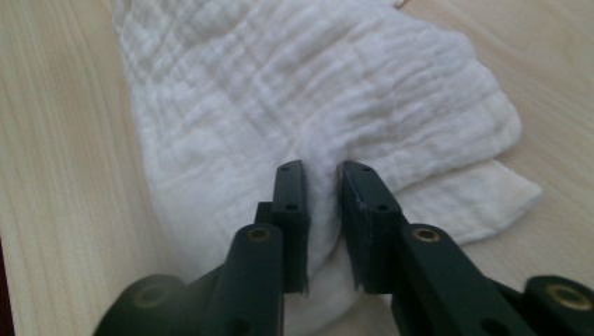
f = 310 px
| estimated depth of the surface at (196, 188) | 107 mm |
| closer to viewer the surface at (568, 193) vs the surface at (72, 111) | the surface at (568, 193) |
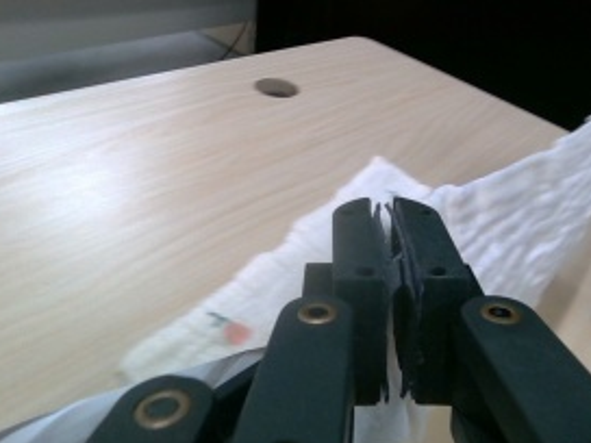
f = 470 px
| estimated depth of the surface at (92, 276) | 294 mm |
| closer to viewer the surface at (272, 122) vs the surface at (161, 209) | the surface at (161, 209) |
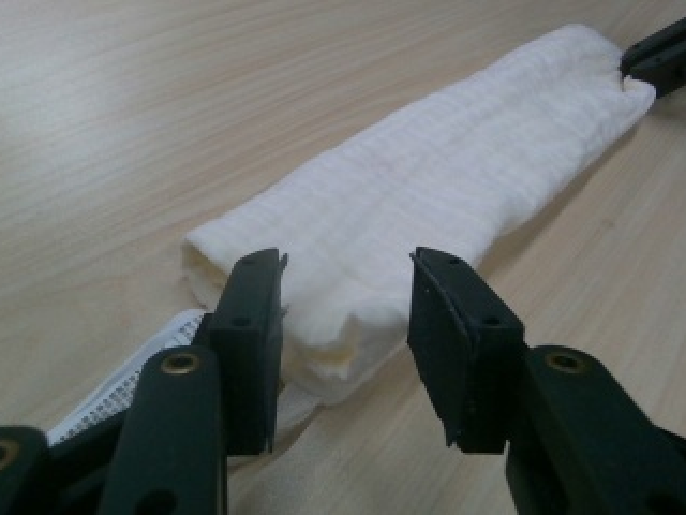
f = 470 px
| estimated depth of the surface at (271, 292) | 82 mm |
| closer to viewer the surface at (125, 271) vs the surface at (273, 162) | the surface at (125, 271) |
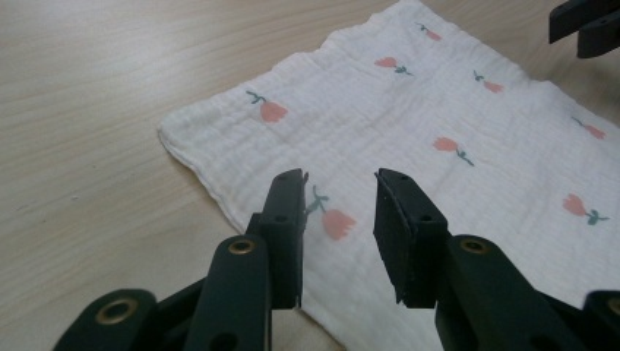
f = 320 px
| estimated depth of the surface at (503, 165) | 203 mm |
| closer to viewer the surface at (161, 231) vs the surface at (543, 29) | the surface at (161, 231) |
